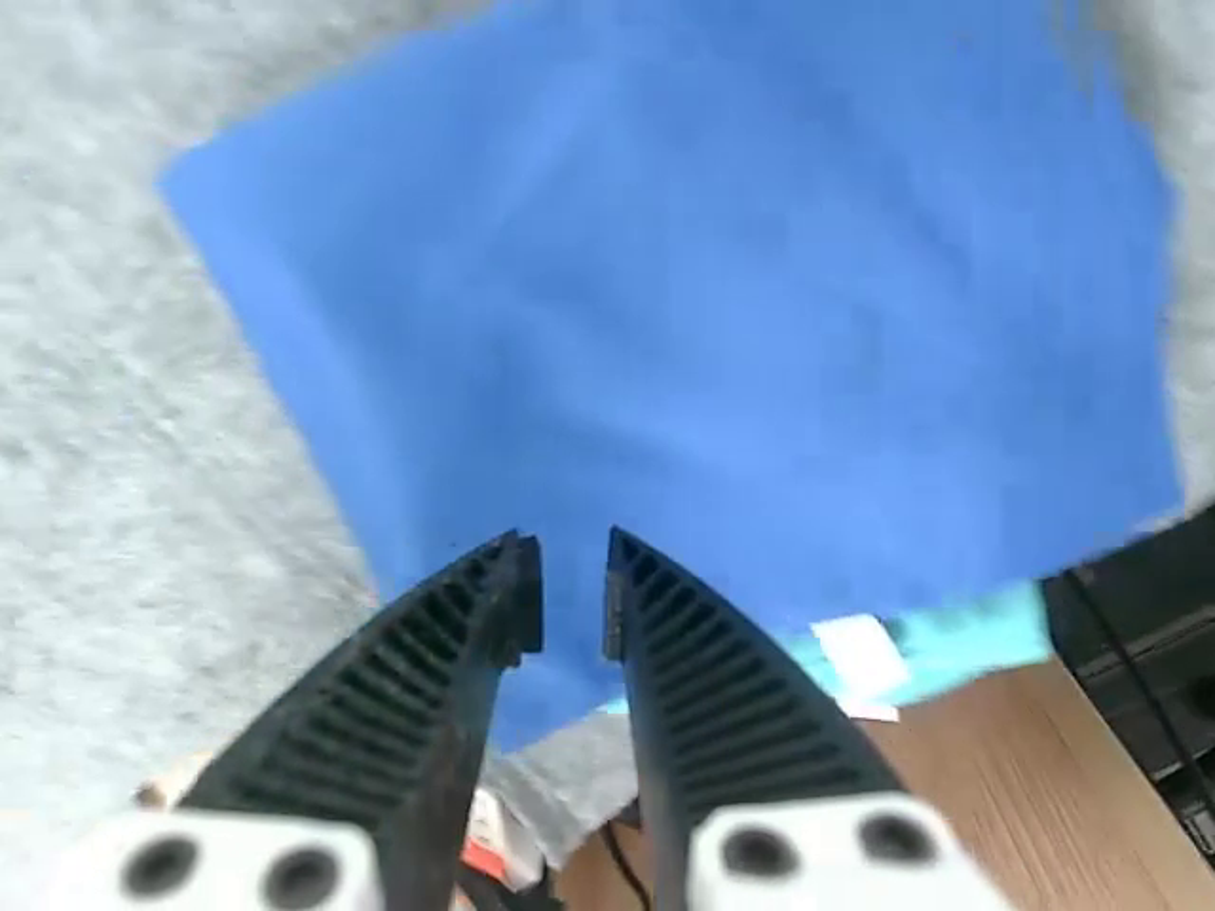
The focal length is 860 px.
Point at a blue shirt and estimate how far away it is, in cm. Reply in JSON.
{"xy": [722, 323], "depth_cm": 20.6}
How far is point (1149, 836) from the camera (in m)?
0.295
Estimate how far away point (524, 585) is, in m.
0.128
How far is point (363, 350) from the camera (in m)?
0.214
